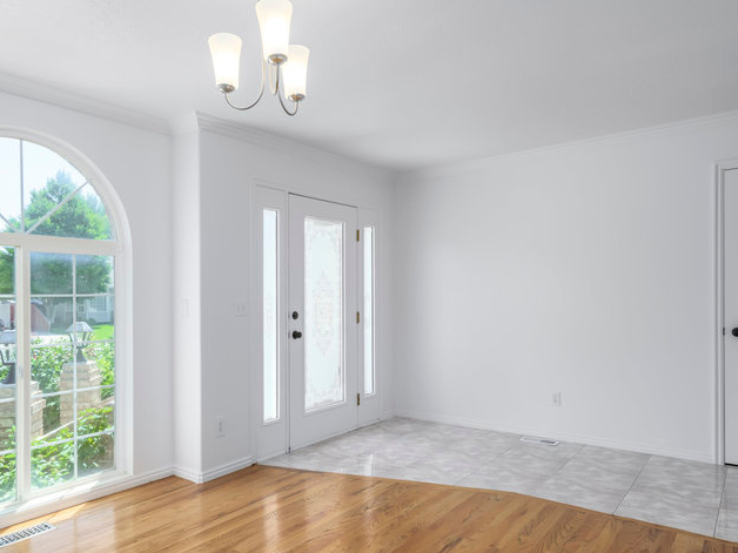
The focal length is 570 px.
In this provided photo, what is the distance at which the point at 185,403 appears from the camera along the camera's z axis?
12.9 feet

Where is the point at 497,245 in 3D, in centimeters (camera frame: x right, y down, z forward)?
(115, -28, 531)

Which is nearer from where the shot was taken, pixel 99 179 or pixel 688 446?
pixel 99 179

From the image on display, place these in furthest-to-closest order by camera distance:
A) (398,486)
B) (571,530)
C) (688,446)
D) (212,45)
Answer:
(688,446) → (398,486) → (571,530) → (212,45)

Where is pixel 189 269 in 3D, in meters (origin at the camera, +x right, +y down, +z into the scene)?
(-1.27, -0.05, 3.92)

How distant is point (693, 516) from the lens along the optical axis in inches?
132

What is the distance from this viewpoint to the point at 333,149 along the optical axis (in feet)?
16.2

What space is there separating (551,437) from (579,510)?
1.62 meters

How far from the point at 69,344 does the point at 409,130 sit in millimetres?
2853

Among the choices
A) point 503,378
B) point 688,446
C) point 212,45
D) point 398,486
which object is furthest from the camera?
point 503,378

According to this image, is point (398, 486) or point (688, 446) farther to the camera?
point (688, 446)

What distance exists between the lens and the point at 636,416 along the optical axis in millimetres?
4646

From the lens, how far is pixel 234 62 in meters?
2.02

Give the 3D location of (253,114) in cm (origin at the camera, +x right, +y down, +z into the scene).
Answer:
(-81, -113, 391)

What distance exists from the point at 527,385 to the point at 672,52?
295 centimetres

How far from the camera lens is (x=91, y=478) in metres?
3.55

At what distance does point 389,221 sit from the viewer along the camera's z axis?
587cm

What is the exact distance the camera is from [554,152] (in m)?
5.00

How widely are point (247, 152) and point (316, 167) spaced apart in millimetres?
790

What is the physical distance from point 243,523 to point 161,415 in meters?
1.16

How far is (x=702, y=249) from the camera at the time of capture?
4.40 meters

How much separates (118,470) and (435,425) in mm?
2928

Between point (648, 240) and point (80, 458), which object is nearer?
point (80, 458)
